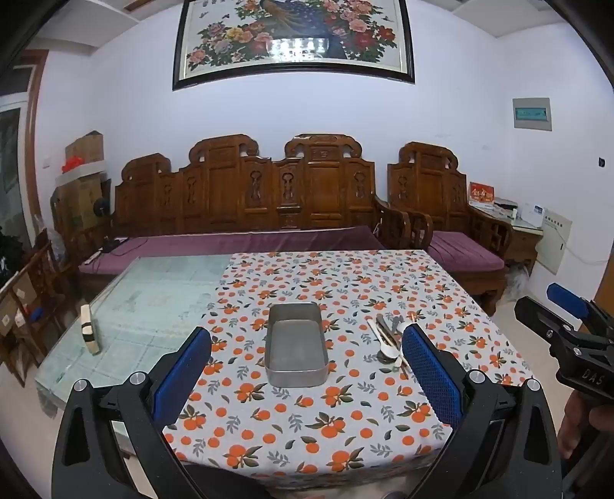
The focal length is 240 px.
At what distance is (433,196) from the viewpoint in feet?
5.023

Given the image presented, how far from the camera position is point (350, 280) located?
769 millimetres

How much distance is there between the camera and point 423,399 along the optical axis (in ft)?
1.183

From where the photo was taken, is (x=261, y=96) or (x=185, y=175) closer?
(x=261, y=96)

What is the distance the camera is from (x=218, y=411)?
0.350 m

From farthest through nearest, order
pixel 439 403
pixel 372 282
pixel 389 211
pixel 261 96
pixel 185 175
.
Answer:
pixel 185 175 > pixel 261 96 > pixel 389 211 > pixel 372 282 > pixel 439 403

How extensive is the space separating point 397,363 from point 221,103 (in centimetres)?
178.4

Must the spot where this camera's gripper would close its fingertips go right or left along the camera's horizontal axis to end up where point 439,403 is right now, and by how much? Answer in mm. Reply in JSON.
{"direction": "right", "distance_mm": 52}

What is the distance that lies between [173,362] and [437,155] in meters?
1.910

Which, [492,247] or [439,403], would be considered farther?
[492,247]

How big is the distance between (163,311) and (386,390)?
2.102 ft

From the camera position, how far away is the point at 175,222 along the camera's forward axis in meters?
1.548

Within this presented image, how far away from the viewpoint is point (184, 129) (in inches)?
54.36

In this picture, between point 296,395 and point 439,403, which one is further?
point 296,395

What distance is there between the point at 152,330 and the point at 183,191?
1.289 m

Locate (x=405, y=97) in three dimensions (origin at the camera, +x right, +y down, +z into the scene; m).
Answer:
(0.724, -1.195, 1.303)

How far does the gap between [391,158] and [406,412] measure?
1.600m

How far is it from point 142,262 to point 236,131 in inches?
42.64

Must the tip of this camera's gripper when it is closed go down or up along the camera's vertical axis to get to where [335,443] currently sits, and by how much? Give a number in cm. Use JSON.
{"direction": "down", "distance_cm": 26.4}

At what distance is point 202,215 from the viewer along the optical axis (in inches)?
60.79

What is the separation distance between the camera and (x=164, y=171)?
1.466 m

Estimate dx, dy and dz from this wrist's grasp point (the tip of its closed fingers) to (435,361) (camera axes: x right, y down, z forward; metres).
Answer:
(0.052, 0.006, -0.052)

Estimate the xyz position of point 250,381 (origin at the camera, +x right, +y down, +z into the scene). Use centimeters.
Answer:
(-11.2, 24.2, 42.1)

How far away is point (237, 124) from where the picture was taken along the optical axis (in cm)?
139.9

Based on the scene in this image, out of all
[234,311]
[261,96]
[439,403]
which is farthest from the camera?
[261,96]

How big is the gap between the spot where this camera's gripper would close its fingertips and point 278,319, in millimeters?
471

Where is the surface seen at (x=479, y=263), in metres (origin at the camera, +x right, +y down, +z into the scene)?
(0.969, 0.015, 1.064)
